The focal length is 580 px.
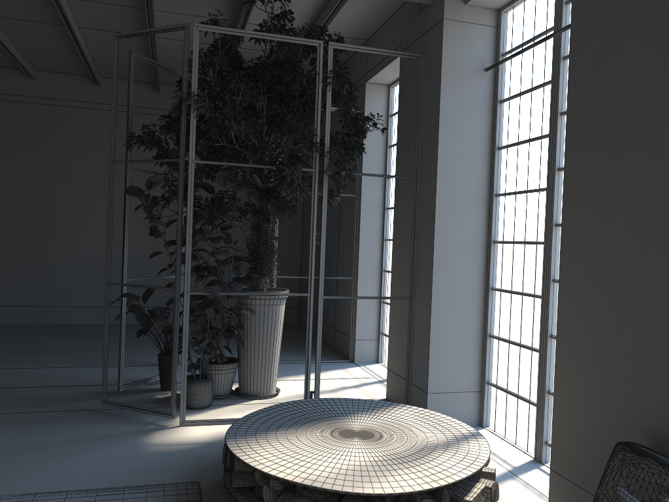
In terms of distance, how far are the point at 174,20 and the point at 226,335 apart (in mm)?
4078

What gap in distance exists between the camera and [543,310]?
4.45 m

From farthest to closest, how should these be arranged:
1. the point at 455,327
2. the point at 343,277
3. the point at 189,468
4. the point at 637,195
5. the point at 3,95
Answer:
the point at 3,95
the point at 343,277
the point at 455,327
the point at 189,468
the point at 637,195

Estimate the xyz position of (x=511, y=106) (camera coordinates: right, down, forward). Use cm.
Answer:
(153, -126, 503)

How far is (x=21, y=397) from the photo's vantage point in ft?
18.3

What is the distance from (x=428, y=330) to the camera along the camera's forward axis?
5.16m

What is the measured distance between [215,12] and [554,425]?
5956 mm

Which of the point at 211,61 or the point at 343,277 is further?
the point at 343,277

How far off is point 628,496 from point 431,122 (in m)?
3.56

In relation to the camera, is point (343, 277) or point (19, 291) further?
point (19, 291)

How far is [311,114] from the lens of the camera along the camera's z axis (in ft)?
18.4

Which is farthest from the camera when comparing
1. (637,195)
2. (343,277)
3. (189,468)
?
(343,277)

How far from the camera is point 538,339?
4552 millimetres

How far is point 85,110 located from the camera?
1005cm

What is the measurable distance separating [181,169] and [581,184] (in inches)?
124

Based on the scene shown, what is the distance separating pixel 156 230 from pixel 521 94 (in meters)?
3.34

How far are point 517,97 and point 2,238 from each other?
28.5 ft

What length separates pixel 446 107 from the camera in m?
5.11

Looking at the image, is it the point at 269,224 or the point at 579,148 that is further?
the point at 269,224

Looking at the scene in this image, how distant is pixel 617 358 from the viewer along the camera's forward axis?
2.99m

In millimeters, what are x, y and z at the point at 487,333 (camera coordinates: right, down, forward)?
(1374, 738, 5217)

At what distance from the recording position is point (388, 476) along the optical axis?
3.13 m

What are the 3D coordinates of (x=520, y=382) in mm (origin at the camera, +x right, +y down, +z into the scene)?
(1527, 1081, 4758)
